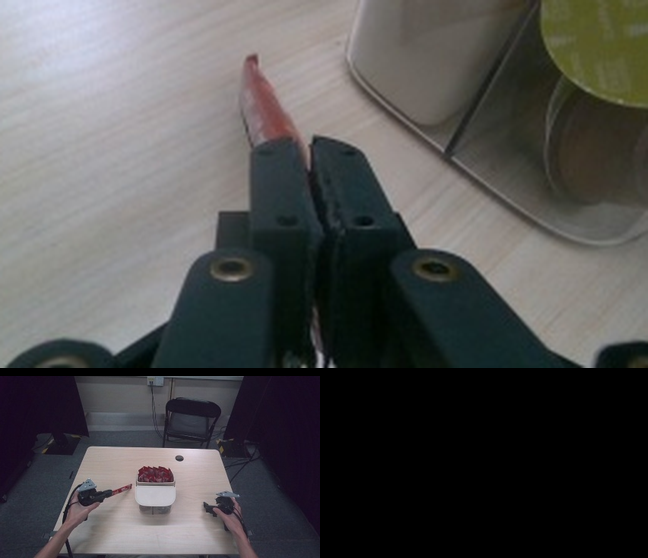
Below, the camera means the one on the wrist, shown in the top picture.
Question: What distance is the surface at [457, 33] from the camera at, in mm? A rough figure will do. Leave out the unit.
Answer: 200

Question: For the surface at [502, 118] and the surface at [33, 229], whose distance to the camera is larger?
Answer: surface at [502, 118]

Question: Assess if the surface at [569, 157] is at a larger distance from the camera than the surface at [100, 289].
Answer: Yes.

